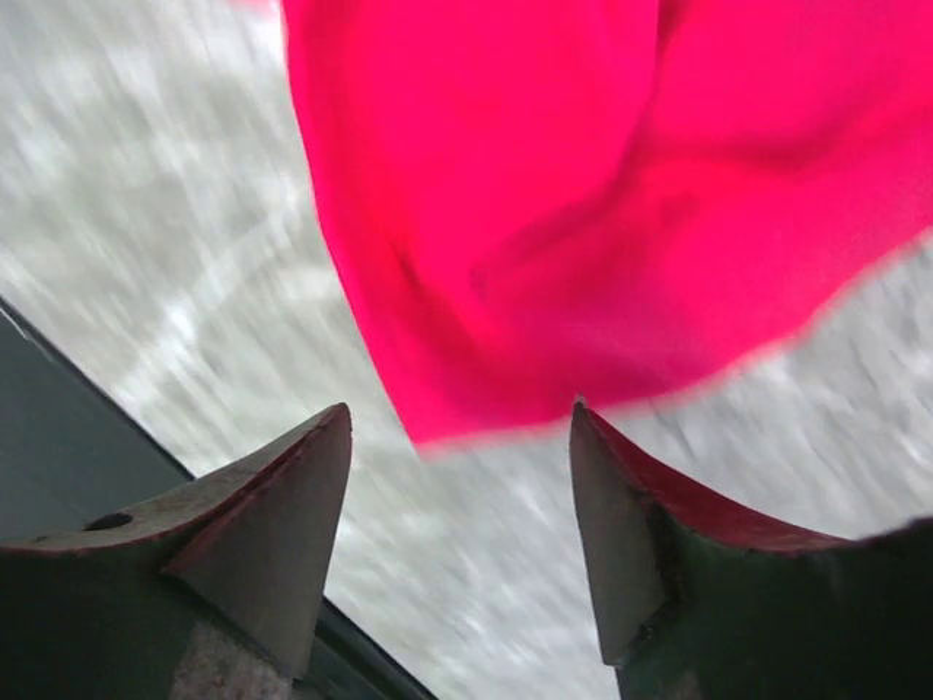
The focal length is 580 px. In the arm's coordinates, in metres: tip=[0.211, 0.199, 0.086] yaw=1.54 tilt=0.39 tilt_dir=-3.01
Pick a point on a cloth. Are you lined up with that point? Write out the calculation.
Cloth: pixel (594, 200)
Where the gripper would land: (477, 307)
Offset right in the picture ≈ 0.040 m
Offset up in the picture ≈ 0.039 m
Picture right, in the arm's axes = (cos(yaw), sin(yaw)) = (cos(1.54), sin(1.54)) = (0.031, 1.000)
Picture up, in the arm's axes = (-sin(yaw), cos(yaw)) = (-1.000, 0.031)
Move = offset right × picture right + offset up × picture up = 0.040 × (0.031, 1.000) + 0.039 × (-1.000, 0.031) = (-0.038, 0.041) m
Goal = tip + move = (0.211, 0.199) + (-0.038, 0.041) = (0.173, 0.240) m
Length of the move = √((-0.038)² + 0.041²) = 0.056 m
Lined up (within 0.02 m)? 0.056 ≥ 0.02, so no
